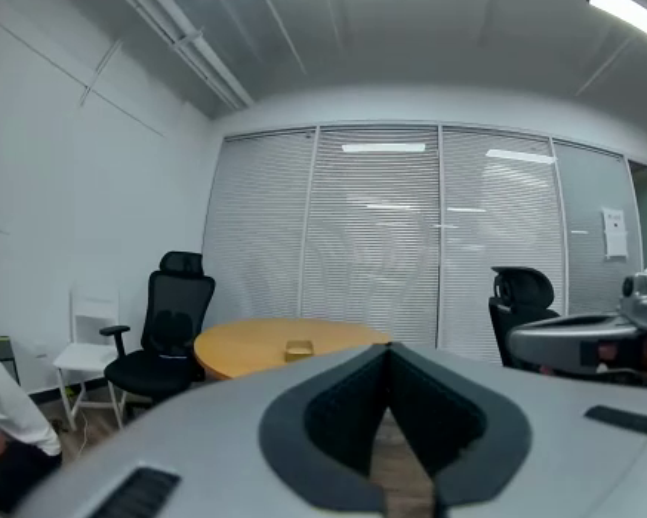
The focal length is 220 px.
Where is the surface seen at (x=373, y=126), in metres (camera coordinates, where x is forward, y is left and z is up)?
(1.520, -0.349, 1.027)

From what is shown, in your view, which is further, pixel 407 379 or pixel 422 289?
pixel 422 289

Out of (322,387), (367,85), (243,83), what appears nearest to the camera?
(322,387)

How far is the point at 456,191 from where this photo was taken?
4.285 ft

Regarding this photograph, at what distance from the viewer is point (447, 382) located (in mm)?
63

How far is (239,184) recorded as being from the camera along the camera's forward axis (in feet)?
6.22

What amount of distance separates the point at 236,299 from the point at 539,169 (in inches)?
102.96

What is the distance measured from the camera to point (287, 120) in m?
1.76

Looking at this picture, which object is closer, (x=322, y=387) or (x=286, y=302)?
(x=322, y=387)

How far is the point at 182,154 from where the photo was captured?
1.85 metres

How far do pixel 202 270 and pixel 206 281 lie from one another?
0.09 m

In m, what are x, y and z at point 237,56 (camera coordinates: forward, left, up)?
(1.852, 1.036, 2.060)

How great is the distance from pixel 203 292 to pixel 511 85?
9.562 ft

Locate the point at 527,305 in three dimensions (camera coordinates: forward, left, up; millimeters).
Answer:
(536, -658, -174)

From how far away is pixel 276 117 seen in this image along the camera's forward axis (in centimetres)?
180.8

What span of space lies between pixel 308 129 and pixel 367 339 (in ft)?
5.35

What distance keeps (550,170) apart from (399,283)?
1.49 m

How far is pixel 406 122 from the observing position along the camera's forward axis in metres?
1.43

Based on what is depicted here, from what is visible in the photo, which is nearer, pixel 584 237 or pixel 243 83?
pixel 584 237

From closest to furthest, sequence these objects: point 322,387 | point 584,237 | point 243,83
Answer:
point 322,387
point 584,237
point 243,83

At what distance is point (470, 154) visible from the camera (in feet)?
4.18

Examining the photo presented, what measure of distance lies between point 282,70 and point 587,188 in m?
3.00

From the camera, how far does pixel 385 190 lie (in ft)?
4.83
